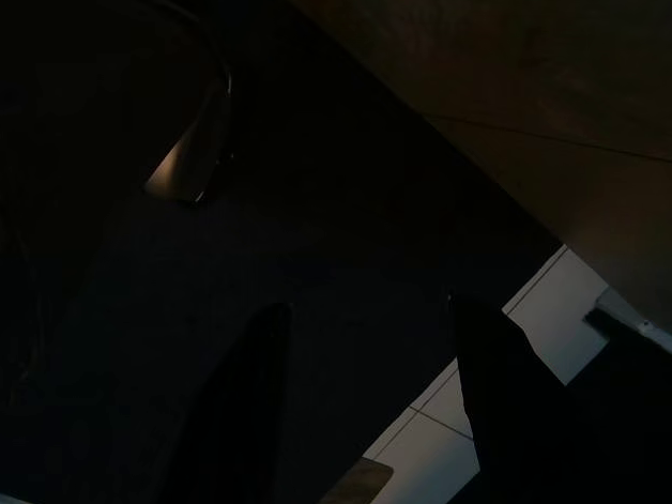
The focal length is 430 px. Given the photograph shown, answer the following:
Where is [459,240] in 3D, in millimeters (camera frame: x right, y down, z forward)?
(184, -17, 643)

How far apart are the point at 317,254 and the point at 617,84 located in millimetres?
462

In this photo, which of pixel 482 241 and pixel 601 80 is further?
pixel 482 241

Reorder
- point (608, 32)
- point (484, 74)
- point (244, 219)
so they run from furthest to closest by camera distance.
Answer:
point (244, 219) > point (484, 74) > point (608, 32)

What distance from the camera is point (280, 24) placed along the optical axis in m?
0.511

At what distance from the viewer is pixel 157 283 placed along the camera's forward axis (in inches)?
23.39

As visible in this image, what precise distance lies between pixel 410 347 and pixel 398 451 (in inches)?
8.89

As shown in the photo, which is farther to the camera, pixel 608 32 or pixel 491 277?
pixel 491 277

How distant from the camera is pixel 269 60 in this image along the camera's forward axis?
1.739 feet

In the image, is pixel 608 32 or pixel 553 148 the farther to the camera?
pixel 553 148

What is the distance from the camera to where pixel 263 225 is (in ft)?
1.935

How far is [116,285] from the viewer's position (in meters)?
0.587

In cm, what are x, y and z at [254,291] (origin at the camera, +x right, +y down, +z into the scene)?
(-11.7, 5.6, 61.8)

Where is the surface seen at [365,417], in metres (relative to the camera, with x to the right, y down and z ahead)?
(0.050, 0.281, 0.735)

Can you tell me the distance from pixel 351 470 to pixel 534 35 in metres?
0.770

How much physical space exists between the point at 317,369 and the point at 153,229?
0.318 meters

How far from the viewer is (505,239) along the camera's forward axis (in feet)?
2.134

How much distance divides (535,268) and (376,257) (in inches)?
10.09

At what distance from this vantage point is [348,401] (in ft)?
2.341

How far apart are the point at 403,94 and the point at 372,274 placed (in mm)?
263

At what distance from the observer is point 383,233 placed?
2.017ft

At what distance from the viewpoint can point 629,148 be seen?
0.734 ft

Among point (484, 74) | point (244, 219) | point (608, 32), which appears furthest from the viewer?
point (244, 219)
